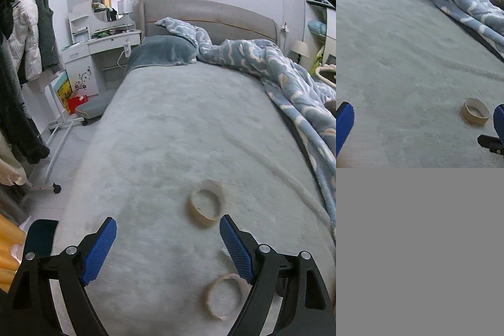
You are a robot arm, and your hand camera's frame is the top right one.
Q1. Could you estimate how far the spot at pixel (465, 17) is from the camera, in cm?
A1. 62.3

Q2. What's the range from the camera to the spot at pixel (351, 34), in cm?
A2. 46.9

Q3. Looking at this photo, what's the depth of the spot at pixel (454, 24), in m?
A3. 0.649

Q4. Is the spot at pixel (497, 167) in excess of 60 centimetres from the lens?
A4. No.

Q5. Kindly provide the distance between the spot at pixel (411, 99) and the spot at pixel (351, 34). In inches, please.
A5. 10.5

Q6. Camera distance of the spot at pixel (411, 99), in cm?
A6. 34.6

